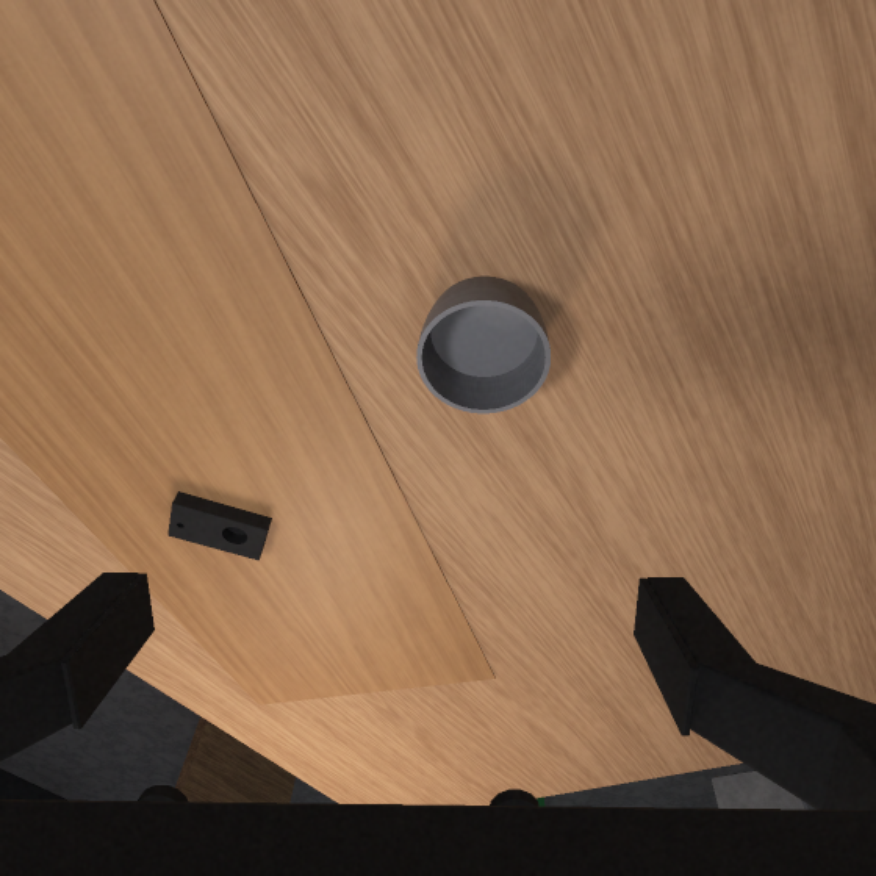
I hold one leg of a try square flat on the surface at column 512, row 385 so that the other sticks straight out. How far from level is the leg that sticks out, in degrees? 6 deg
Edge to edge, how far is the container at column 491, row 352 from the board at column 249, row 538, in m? 0.185 m
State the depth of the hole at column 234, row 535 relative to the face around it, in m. 0.009 m
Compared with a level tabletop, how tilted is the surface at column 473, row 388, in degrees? 83 deg
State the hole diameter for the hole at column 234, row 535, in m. 0.018 m
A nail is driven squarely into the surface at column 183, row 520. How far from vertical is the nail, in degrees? 1 deg
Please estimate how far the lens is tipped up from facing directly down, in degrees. 40 deg
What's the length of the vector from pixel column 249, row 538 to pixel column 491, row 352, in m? 0.231 m
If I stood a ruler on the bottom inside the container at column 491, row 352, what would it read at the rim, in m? 0.028 m
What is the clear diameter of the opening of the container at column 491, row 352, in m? 0.063 m
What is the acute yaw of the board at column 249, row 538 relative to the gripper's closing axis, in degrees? 20 deg
